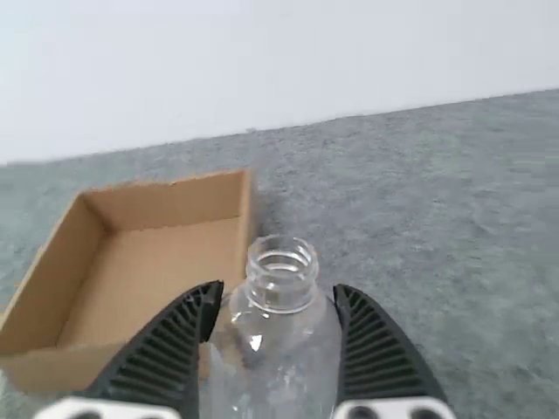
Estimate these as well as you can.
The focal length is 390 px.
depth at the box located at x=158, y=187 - 35.5 cm
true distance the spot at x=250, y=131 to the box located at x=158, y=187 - 19.1 cm
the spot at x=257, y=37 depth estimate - 44.5 cm
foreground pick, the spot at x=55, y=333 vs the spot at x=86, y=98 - the spot at x=55, y=333
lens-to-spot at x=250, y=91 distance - 48.5 cm
